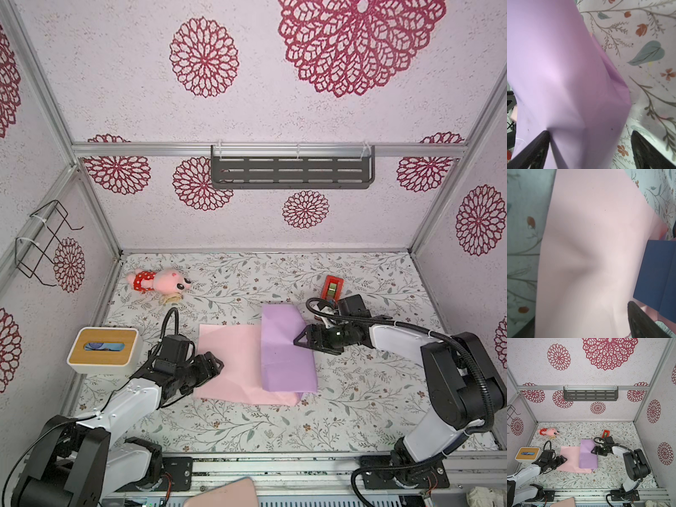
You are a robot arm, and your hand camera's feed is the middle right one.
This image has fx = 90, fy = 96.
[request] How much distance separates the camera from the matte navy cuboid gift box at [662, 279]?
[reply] 0.172 meters
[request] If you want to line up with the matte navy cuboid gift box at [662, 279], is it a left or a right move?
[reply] right
